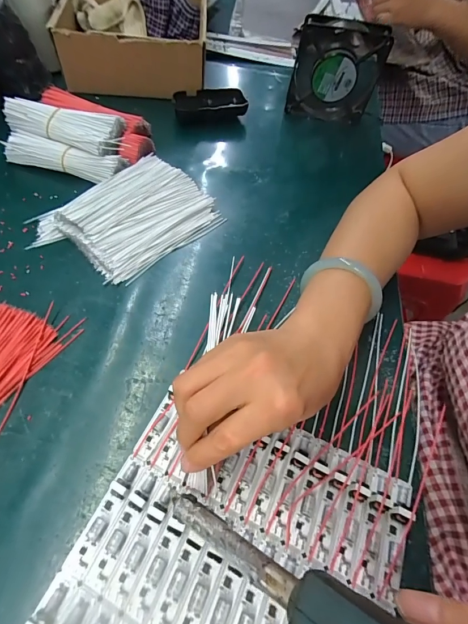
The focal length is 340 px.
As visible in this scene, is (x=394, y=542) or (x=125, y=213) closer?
(x=394, y=542)

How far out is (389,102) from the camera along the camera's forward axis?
83.5 cm

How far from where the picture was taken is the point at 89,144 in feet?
1.273

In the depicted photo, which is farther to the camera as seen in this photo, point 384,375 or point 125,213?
point 125,213

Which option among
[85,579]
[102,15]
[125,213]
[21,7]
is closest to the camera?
[85,579]

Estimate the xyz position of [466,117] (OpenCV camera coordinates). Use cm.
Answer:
(56.5, -47.9, 83.7)

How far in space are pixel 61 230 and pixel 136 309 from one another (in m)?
0.130

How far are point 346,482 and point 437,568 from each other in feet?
0.377

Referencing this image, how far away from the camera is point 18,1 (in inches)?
18.73

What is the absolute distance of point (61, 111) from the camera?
1.323 ft

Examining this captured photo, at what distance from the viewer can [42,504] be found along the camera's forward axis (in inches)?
8.95

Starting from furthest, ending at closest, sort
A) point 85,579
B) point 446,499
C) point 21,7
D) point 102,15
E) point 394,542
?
point 102,15, point 21,7, point 446,499, point 394,542, point 85,579

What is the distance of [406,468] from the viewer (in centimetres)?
27.0

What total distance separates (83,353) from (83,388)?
3.2 centimetres

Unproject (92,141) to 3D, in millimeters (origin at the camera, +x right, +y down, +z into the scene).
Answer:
(-171, -206, 387)

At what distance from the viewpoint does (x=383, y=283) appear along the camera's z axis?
0.325 metres

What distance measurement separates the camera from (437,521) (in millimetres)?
287

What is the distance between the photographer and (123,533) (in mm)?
220

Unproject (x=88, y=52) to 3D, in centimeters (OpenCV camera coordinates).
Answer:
(-22.4, -39.7, 48.5)

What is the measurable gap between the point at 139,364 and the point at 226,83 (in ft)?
1.850

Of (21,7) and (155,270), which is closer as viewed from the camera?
(155,270)

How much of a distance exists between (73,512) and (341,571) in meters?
0.180

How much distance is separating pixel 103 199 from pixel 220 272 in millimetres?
155
